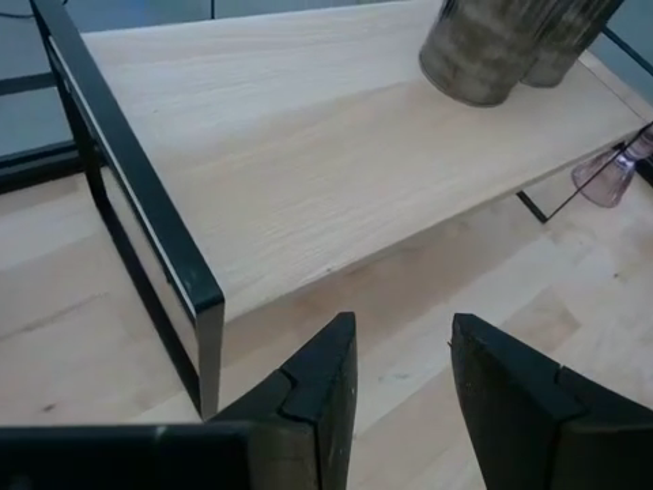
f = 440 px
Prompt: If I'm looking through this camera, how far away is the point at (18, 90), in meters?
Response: 1.487m or so.

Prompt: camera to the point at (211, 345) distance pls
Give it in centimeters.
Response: Around 19.3cm.

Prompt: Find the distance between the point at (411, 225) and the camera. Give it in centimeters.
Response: Depth: 24.2cm.

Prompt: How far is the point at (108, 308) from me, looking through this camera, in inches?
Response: Roughly 13.0in from the viewpoint.

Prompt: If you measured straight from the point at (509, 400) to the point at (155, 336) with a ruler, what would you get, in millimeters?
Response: Close to 303mm.

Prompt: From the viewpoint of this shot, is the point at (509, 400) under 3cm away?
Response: No.

